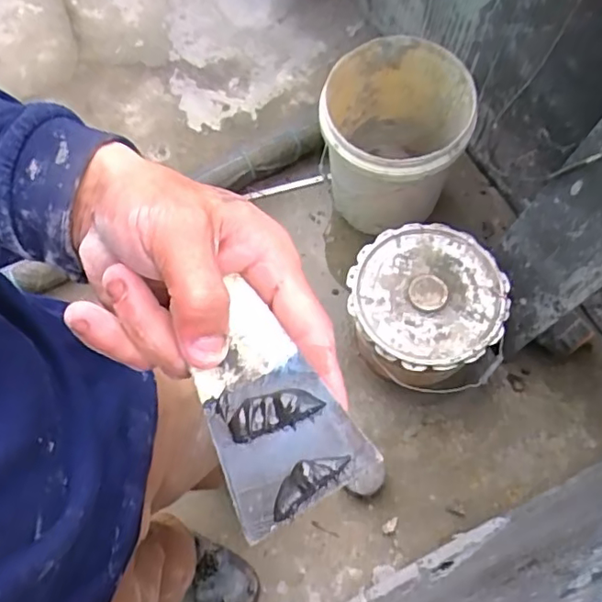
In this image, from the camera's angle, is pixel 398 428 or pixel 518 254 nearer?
pixel 518 254

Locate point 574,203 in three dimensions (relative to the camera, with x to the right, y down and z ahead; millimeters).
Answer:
(438, -156, 931)

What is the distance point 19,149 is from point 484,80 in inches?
44.99

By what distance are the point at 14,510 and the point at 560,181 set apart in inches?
35.27

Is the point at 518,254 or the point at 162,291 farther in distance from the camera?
the point at 518,254

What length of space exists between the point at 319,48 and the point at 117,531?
4.312 feet

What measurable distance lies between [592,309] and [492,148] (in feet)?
1.359

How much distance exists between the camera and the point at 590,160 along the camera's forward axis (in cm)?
85.4

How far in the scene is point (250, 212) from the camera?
0.794 feet

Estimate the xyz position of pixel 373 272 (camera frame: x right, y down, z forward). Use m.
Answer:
(0.140, -0.056, 1.134)

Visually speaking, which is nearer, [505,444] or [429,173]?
[429,173]

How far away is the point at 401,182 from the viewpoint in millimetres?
1099

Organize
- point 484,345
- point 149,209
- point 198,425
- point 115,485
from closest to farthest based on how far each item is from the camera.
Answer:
point 149,209
point 115,485
point 198,425
point 484,345

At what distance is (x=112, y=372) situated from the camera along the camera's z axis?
0.482 m

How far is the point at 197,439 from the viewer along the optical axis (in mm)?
671

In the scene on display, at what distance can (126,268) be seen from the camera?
23.7 centimetres

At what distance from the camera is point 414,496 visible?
1.197 metres

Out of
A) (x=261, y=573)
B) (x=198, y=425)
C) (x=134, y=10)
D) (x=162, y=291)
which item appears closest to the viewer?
(x=162, y=291)

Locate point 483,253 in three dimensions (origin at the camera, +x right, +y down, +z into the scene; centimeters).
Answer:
(35.3, -9.2, 113.0)

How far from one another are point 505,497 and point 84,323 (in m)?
1.140

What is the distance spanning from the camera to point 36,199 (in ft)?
0.914

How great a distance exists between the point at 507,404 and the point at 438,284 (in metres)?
0.327

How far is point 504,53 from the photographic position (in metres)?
1.120
